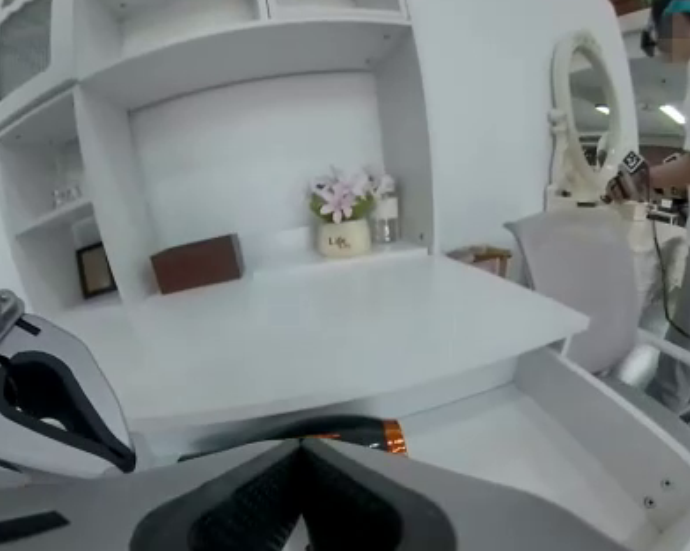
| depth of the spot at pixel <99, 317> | 42 centimeters |
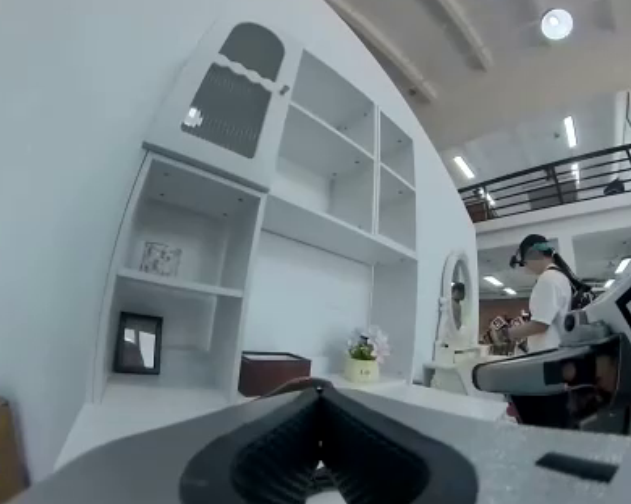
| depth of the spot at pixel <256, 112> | 60 centimeters |
